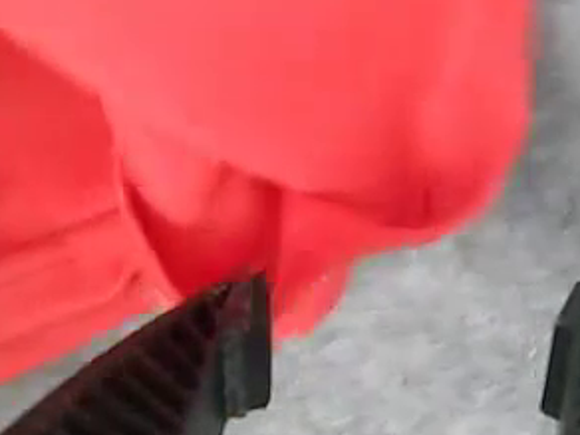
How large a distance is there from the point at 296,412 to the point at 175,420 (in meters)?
0.117

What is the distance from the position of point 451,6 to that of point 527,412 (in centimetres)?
10.3

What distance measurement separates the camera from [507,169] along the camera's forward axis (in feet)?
0.620

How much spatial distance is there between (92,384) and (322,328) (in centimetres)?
10.6

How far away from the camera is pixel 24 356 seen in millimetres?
207

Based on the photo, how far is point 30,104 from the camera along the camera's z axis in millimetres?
184

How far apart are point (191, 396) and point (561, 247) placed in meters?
0.115

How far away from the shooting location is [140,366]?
111 mm

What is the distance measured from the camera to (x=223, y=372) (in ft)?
0.392

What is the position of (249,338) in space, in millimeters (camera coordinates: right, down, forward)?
(-5, 16, 122)

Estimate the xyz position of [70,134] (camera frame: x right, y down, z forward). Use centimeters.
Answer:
(-4.5, -1.7, 18.7)

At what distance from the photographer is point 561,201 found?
192mm

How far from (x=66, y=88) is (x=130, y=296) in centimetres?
4.7

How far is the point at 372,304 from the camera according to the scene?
20.4 cm

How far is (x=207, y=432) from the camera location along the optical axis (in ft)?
0.373

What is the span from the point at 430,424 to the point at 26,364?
0.095m

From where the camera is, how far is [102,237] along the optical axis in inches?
7.62

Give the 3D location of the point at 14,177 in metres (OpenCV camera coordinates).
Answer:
(-0.057, -0.008, 0.189)
